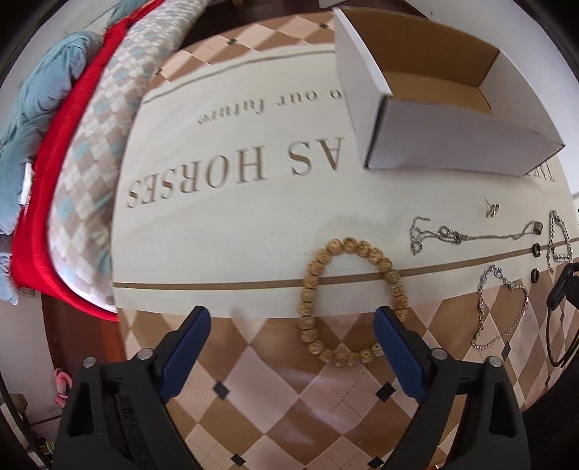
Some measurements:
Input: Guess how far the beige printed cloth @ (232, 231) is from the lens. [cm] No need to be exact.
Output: Maybe 15 centimetres.
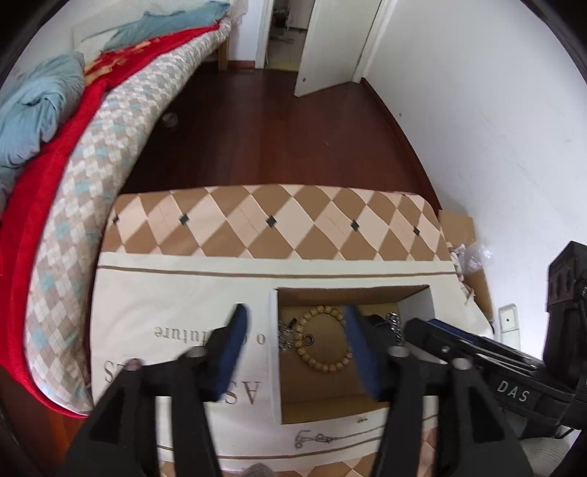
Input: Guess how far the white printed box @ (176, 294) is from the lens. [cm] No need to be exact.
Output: Maybe 24 centimetres.
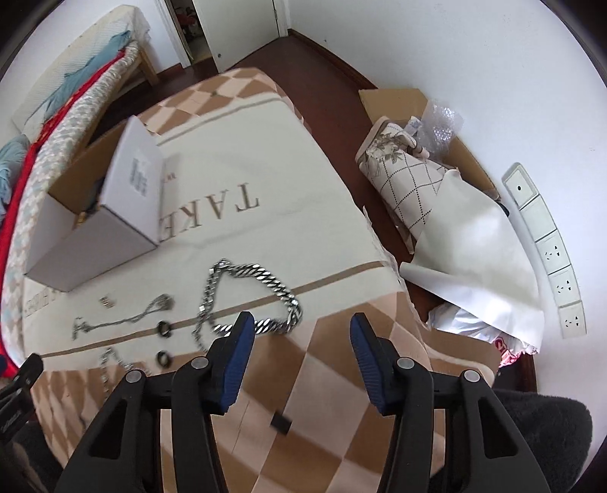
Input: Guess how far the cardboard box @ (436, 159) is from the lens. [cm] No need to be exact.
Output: Maybe 56 centimetres.
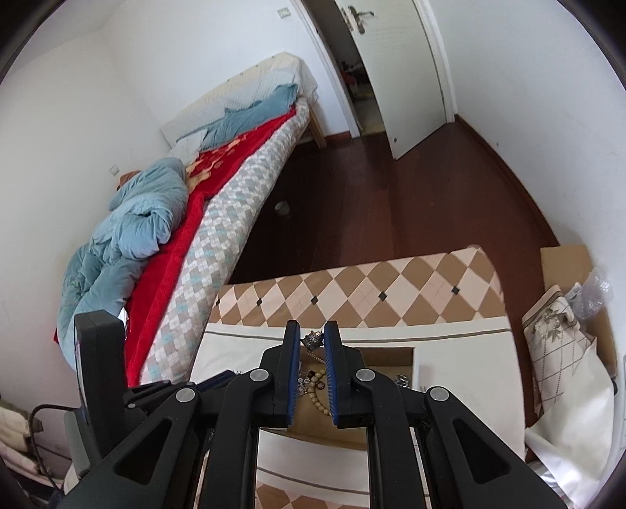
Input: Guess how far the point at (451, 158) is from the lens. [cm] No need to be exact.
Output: Maybe 123 centimetres.
